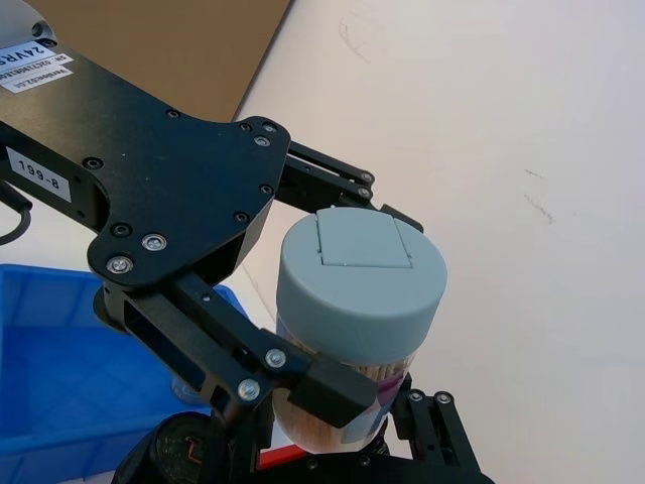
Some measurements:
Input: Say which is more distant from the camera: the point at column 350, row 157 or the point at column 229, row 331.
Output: point at column 350, row 157
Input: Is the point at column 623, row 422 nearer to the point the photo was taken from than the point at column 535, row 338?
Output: Yes.
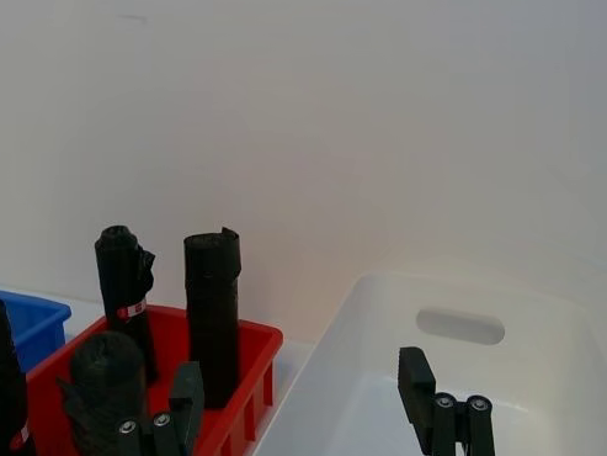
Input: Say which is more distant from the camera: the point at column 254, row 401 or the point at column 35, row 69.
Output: point at column 35, row 69
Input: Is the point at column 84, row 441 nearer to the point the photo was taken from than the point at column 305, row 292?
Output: Yes.
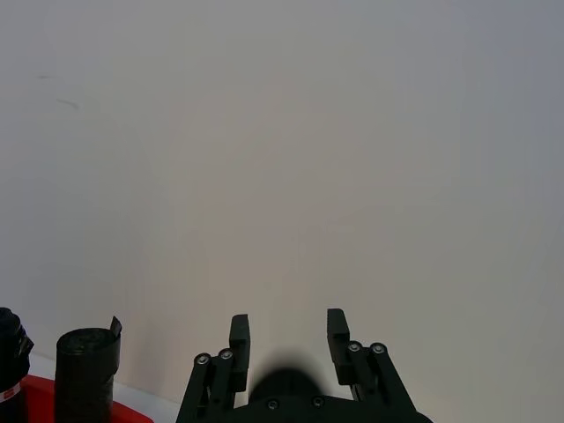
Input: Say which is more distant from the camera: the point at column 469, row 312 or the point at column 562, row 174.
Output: point at column 469, row 312
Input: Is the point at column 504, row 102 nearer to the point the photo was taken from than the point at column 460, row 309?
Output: Yes.
